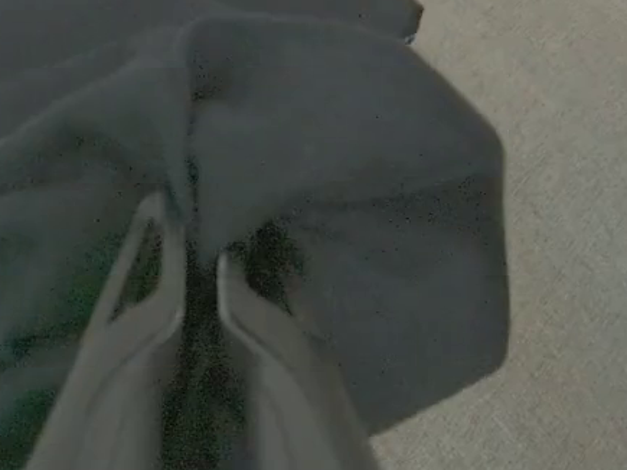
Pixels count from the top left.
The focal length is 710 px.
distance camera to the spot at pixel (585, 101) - 13.3in
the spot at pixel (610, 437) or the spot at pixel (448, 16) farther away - the spot at pixel (448, 16)
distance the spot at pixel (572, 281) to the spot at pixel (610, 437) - 2.1in
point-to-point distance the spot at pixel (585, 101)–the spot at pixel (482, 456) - 7.0in
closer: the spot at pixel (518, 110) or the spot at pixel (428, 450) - the spot at pixel (428, 450)
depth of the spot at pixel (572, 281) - 11.2in
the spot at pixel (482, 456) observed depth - 9.4in
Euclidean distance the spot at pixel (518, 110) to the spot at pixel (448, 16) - 2.1in
